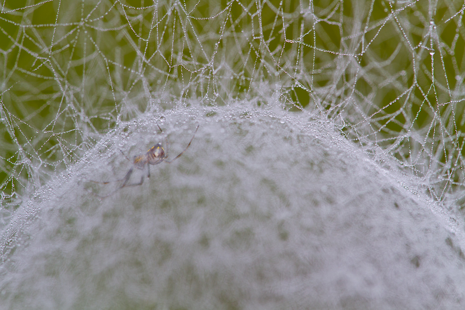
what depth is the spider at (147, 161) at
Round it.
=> 4 cm
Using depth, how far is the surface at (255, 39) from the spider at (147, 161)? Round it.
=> 2 cm
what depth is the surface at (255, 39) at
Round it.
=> 4 cm
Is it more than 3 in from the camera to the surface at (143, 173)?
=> Nope
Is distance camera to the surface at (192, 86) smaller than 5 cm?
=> Yep
